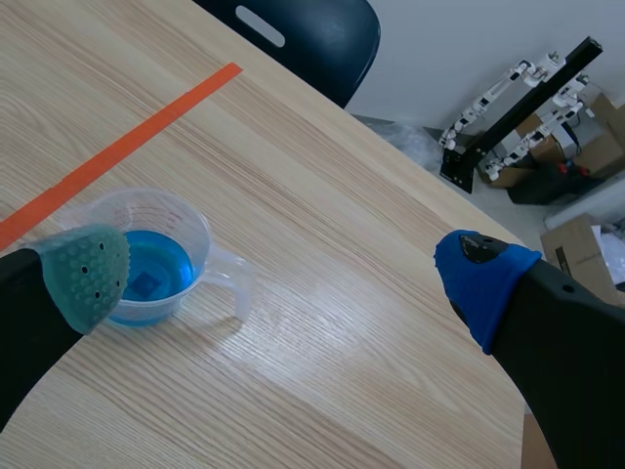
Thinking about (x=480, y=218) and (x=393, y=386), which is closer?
(x=393, y=386)

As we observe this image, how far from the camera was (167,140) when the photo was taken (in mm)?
427

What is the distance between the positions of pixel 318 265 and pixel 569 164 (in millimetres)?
2135

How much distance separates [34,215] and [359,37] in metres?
0.54

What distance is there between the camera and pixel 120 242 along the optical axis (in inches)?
4.17

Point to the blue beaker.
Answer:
(147, 260)

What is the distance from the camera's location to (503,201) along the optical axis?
2107 mm

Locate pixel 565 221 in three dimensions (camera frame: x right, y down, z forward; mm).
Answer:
(1356, -62, 2075)

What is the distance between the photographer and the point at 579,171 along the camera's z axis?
2.02 meters

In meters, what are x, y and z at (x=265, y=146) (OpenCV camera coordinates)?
(-0.068, -0.110, 0.485)

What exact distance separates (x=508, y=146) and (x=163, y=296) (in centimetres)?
192.3

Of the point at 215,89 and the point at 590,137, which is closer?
the point at 215,89

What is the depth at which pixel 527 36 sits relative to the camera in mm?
1502

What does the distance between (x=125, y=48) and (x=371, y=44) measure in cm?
37.9

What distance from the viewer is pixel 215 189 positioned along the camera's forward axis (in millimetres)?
423

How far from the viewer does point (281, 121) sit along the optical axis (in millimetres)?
520

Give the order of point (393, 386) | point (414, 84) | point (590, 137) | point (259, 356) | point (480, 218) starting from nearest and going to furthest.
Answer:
point (259, 356)
point (393, 386)
point (480, 218)
point (414, 84)
point (590, 137)

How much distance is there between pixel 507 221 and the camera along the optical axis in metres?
2.04
